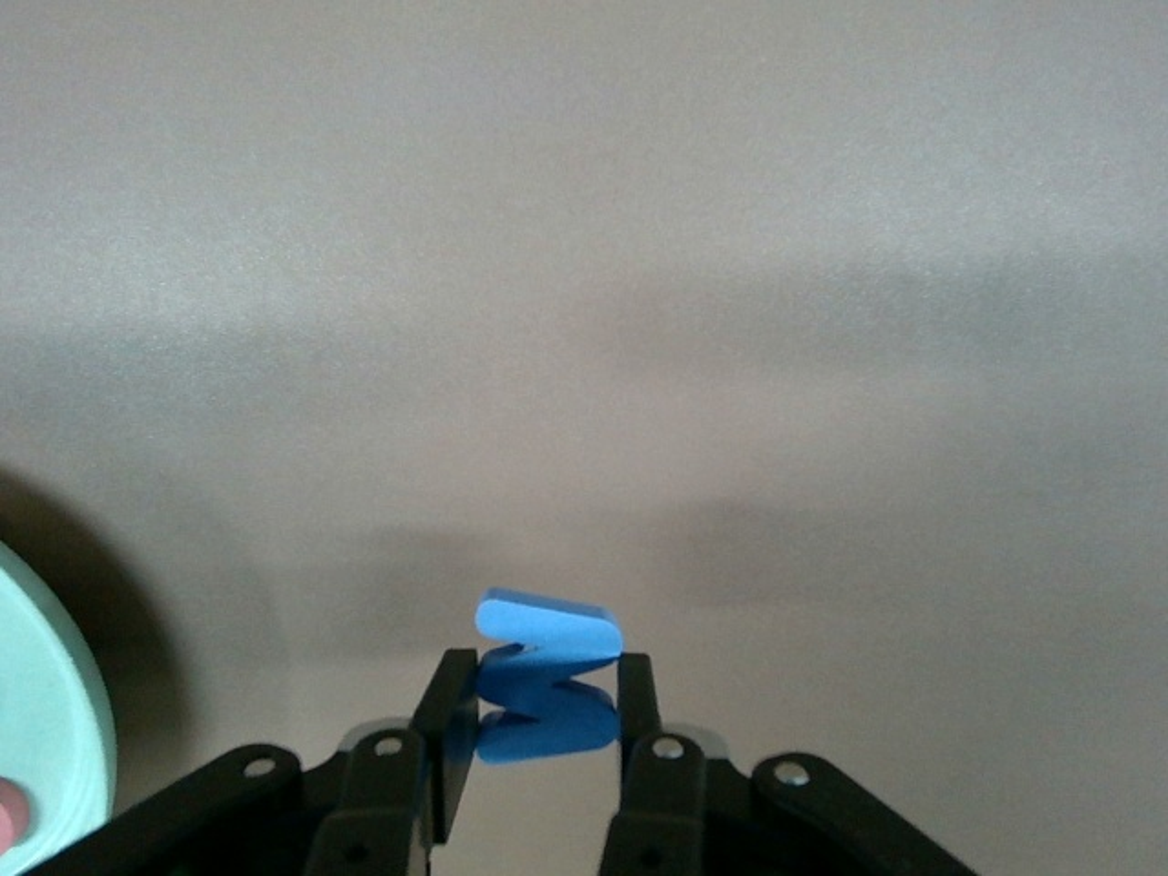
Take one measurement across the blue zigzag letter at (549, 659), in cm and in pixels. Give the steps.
Actual size: about 3.4 cm
Endpoints: (549, 597), (549, 756)
Size in pixels = 756 - 597 = 159 px
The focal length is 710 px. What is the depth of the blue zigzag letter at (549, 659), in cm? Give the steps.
Distance = focal length * actual size / size in pixels = 710 * 3.4 / 159 = 15.2 cm
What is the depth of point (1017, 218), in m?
0.221
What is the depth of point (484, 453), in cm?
23.5
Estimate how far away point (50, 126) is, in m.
0.213
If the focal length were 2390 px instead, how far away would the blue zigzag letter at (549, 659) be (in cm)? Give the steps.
Distance = focal length * actual size / size in pixels = 2390 * 3.4 / 159 = 51.1 cm
